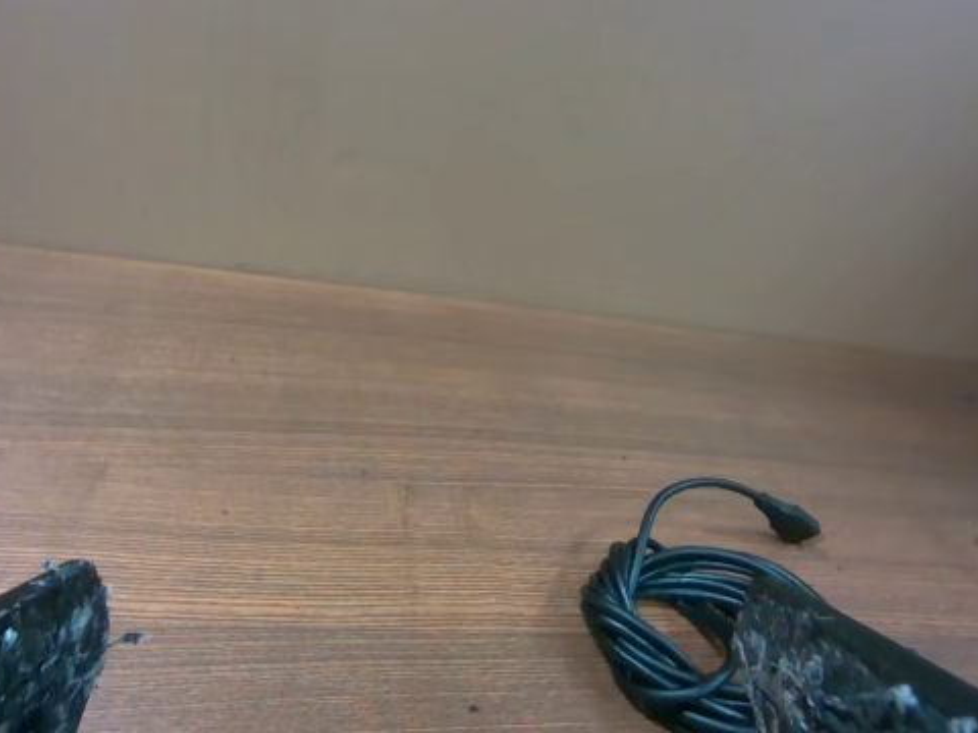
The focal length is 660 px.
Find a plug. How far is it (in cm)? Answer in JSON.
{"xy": [793, 526], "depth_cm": 40.1}
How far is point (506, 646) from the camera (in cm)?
30.4
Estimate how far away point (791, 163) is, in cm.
62.1
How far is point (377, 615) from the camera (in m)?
0.305
